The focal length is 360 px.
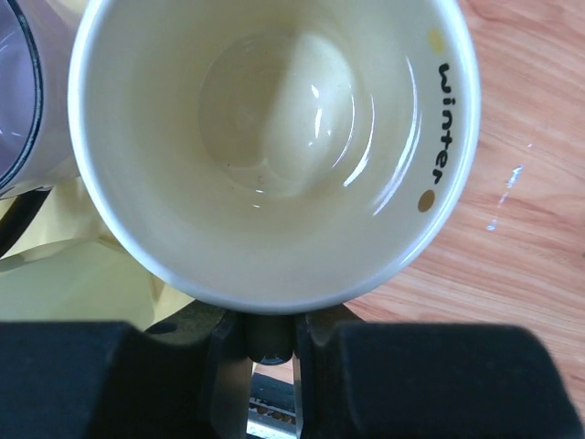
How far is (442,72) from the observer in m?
0.075

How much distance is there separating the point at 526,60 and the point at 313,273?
7.55 inches

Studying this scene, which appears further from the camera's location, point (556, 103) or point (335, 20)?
point (556, 103)

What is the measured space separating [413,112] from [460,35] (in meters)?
0.024

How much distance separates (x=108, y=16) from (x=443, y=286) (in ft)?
0.723

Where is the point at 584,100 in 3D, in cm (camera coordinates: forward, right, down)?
(20.0, 16.7, -6.6)

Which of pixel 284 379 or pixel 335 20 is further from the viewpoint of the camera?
pixel 284 379

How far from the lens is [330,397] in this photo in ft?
0.129

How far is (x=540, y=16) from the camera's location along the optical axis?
190 millimetres

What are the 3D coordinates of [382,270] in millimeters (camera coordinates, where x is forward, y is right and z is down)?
(78, 20, 12)

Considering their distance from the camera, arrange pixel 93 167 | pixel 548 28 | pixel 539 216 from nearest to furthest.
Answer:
pixel 93 167 → pixel 548 28 → pixel 539 216

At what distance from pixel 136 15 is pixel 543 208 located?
0.236 m

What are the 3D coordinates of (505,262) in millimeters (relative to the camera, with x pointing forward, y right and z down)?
(221, 135, 29)

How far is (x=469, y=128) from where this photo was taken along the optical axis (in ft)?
0.234

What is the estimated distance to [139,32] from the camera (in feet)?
0.258

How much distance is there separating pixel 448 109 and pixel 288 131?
0.083 metres

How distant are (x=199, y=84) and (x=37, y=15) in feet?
0.176

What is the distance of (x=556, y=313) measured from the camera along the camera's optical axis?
229 mm

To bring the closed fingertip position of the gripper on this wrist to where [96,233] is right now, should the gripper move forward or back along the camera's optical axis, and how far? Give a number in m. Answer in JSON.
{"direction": "forward", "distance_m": 0.059}

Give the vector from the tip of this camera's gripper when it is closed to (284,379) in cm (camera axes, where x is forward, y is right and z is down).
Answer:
(8.7, 0.3, 8.8)

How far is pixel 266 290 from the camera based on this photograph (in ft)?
0.280

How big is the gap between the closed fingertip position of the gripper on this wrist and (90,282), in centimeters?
8.3

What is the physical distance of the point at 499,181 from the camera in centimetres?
20.9

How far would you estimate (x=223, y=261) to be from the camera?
9.2 centimetres

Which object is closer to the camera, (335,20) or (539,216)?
(335,20)

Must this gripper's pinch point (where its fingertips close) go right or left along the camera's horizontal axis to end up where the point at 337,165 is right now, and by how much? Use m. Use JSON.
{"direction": "right", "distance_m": 0.026}

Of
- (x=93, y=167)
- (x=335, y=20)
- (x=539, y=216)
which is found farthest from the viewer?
(x=539, y=216)
